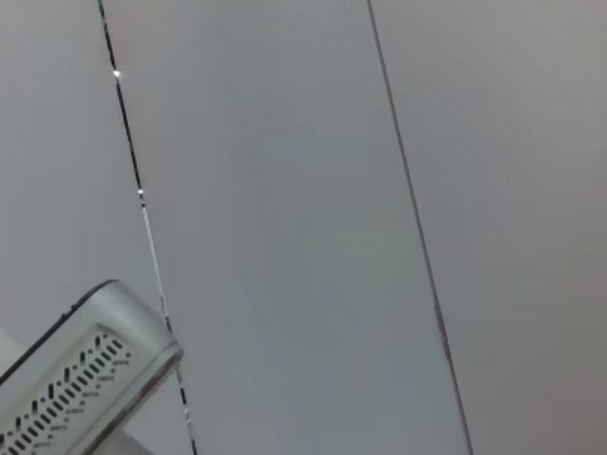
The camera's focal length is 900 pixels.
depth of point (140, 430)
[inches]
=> 39.3 in
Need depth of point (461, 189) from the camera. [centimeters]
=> 71.8 cm
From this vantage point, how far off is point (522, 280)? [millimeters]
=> 683 mm
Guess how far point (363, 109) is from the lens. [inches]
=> 31.2 in
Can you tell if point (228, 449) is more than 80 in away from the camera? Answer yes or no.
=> no
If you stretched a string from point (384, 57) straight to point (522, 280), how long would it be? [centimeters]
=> 22.7 cm
